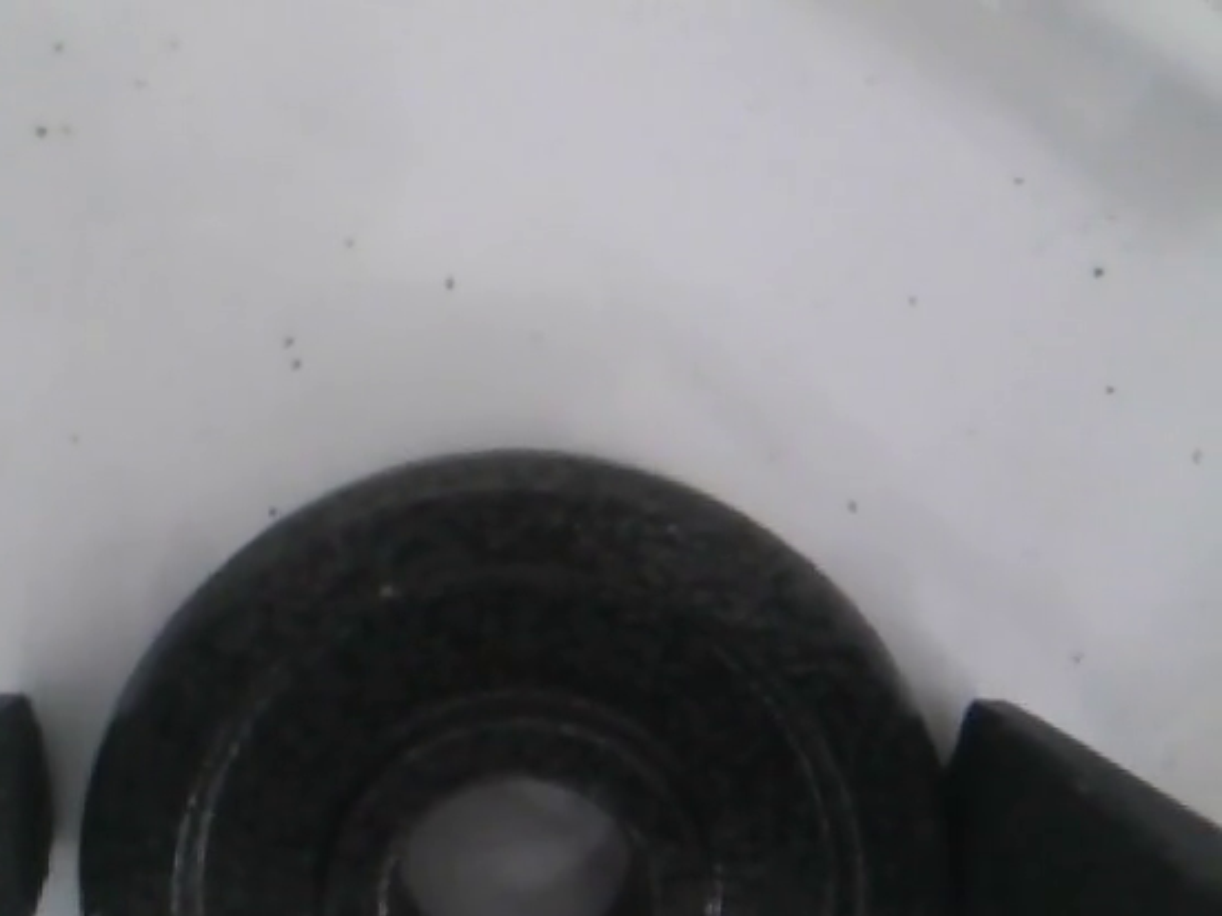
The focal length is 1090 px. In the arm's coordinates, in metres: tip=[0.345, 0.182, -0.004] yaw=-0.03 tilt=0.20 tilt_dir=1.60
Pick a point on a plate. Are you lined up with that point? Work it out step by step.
Plate: pixel (513, 575)
Spot straight below the gripper: (502, 775)
Offset right in the image ≈ 0.001 m
Offset up in the image ≈ 0.026 m
Image right, in the arm's axes = (cos(yaw), sin(yaw)) = (cos(-0.03), sin(-0.03)) = (1.000, -0.030)
Image up, in the arm's axes = (-sin(yaw), cos(yaw)) = (0.030, 1.000)
Move = offset right × image right + offset up × image up = 0.001 × (1.000, -0.030) + 0.026 × (0.030, 1.000) = (0.002, 0.026) m
New position = tip + move = (0.345, 0.182) + (0.002, 0.026) = (0.347, 0.208) m
Length of the move = √(0.002² + 0.026²) = 0.026 m
Lined up (within 0.02 m)? 0.026 ≥ 0.02, so no
